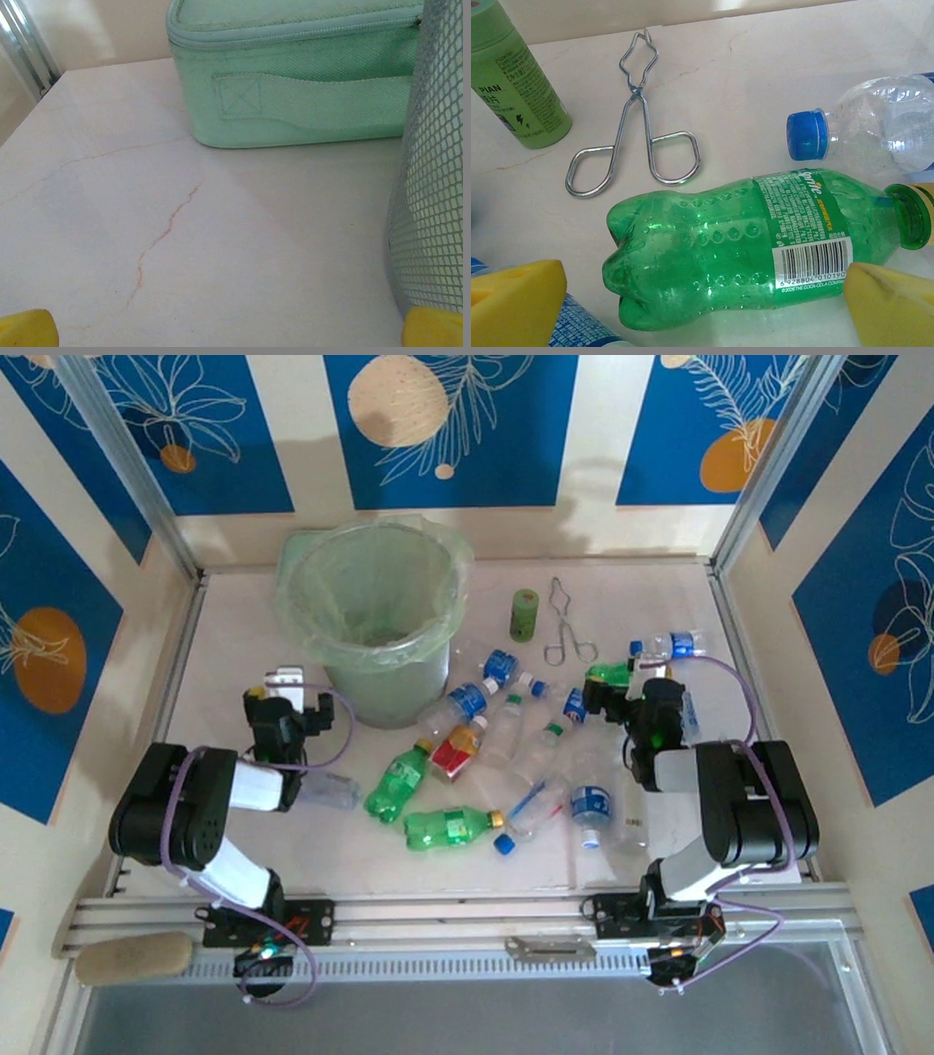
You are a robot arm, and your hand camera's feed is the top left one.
Tell me the end-effector-frame translation to the mint-green zipped fabric case located at (292, 75). Measure in m. Number only. Use signs: + is right and down and forward. Answer: [0.040, -0.048, 0.153]
